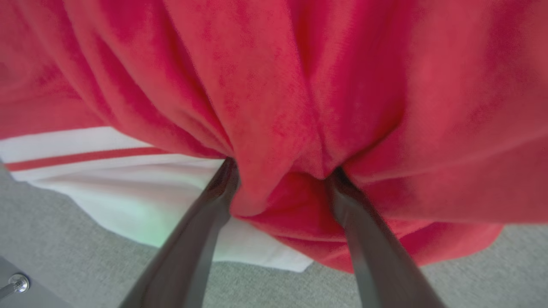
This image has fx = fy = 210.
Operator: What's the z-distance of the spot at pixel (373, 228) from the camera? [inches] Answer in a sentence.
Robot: The spot at pixel (373, 228) is at a depth of 2.7 in.
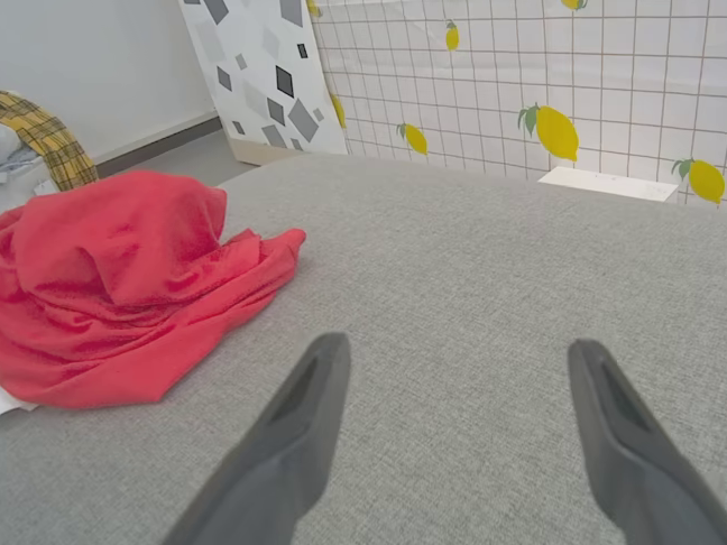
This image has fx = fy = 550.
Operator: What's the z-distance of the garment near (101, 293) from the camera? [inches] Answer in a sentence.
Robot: The garment near (101, 293) is at a depth of 12.6 in.
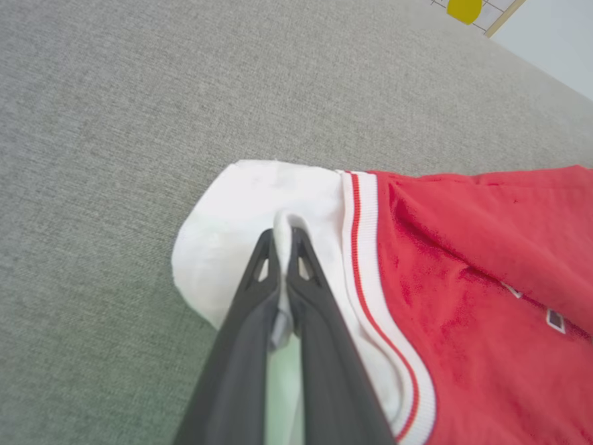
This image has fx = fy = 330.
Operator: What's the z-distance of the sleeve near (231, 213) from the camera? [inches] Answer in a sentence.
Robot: The sleeve near (231, 213) is at a depth of 5.4 in.
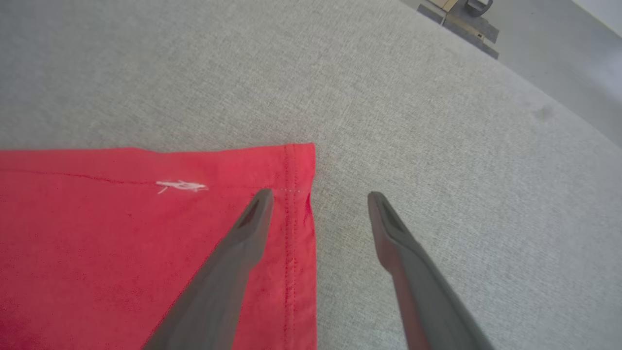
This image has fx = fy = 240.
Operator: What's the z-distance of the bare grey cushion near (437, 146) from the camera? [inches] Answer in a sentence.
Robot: The bare grey cushion near (437, 146) is at a depth of 6.5 in.
